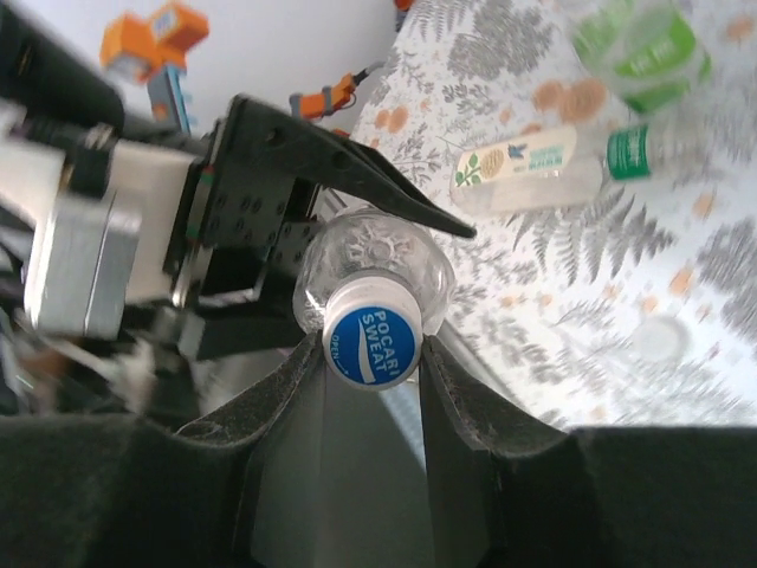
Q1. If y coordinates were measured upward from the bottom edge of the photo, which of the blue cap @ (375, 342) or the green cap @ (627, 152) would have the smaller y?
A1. The blue cap

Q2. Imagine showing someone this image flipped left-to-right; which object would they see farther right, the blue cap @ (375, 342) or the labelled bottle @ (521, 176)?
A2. The blue cap

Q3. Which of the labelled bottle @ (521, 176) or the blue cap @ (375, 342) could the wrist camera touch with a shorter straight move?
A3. The blue cap

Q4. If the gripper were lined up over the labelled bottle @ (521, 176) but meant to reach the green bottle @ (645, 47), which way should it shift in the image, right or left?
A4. Right

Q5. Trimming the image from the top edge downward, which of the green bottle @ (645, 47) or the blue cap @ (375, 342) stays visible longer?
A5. The blue cap

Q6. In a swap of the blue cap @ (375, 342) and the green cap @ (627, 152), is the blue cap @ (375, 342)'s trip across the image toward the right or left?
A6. Right

